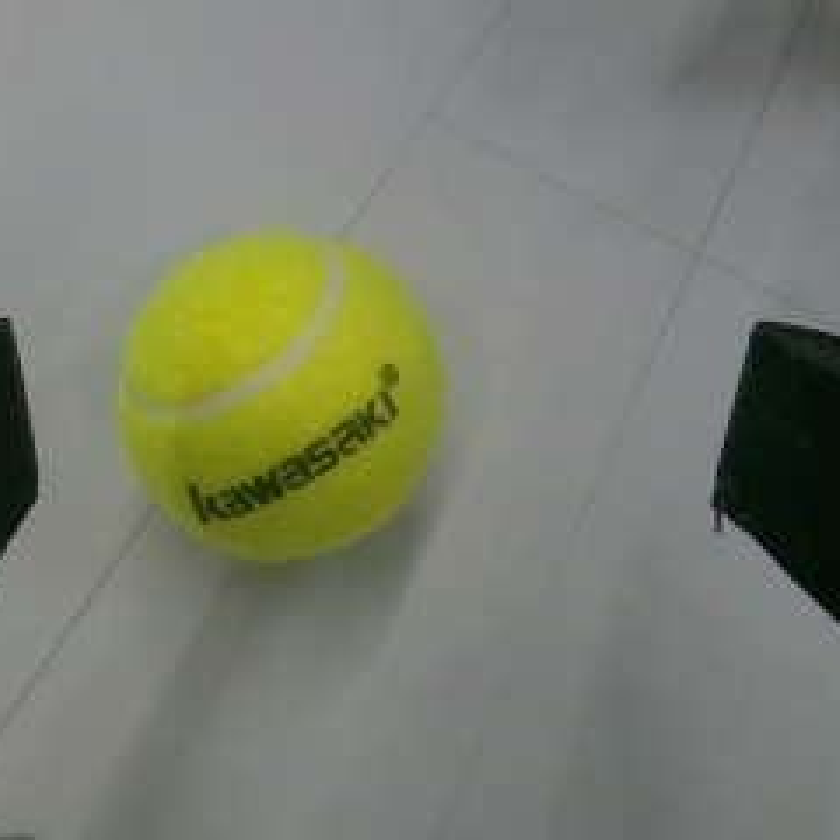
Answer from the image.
Can I get the width of the ball seen at (281, 397)?
(A) 3.9 cm
(B) 6.1 cm
Answer: B
So how far away from us is the ball seen at (281, 397) in this picture?
(A) 7.7 cm
(B) 12.9 cm
(C) 4.6 cm
(D) 2.8 cm
Answer: B
